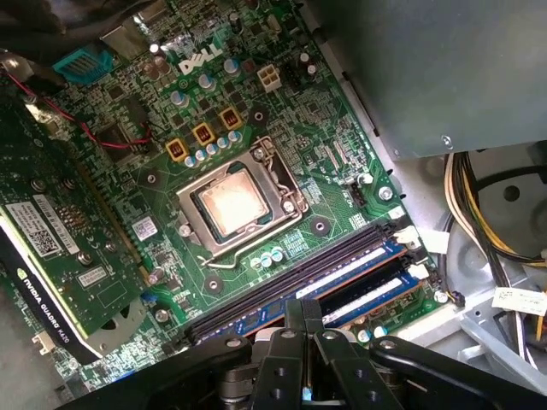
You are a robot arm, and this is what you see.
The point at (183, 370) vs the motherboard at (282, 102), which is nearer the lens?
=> The point at (183, 370), it seems.
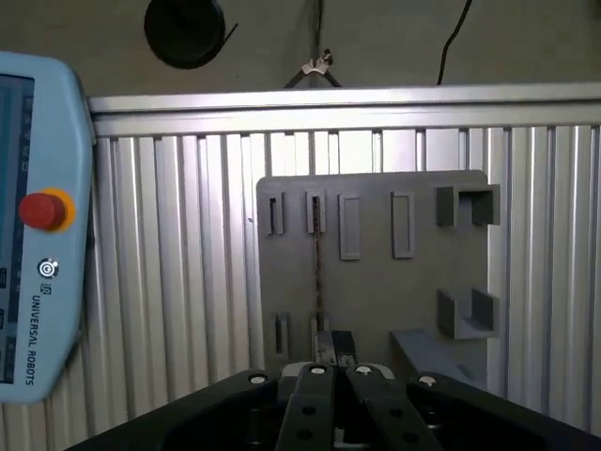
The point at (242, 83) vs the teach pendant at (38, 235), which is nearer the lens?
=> The teach pendant at (38, 235), it seems.
